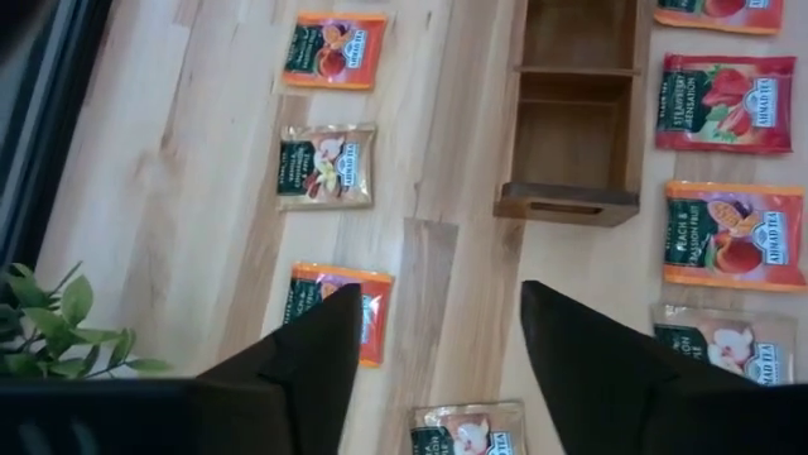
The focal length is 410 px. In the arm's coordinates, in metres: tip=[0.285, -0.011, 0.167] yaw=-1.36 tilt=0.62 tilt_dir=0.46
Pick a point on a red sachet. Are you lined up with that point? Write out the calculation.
Red sachet: at (373, 317)
Going straight down, the gripper lands at: (467, 321)
Gap right in the picture ~ -0.066 m
Gap up in the picture ~ 0.003 m
Picture right, in the arm's axes = (cos(yaw), sin(yaw)) = (cos(-1.36), sin(-1.36)) = (0.209, -0.978)
Picture up, in the arm's axes = (-sin(yaw), cos(yaw)) = (0.978, 0.209)
Move = gap right * picture right + gap up * picture up = -0.066 * (0.209, -0.978) + 0.003 * (0.978, 0.209) = (-0.011, 0.065) m
New position = tip + move = (0.285, -0.011) + (-0.011, 0.065) = (0.274, 0.054) m
Distance to move = sqrt((-0.011)**2 + 0.065**2) = 0.066 m
Lined up (within 0.02 m)? 0.066 >= 0.02, so no
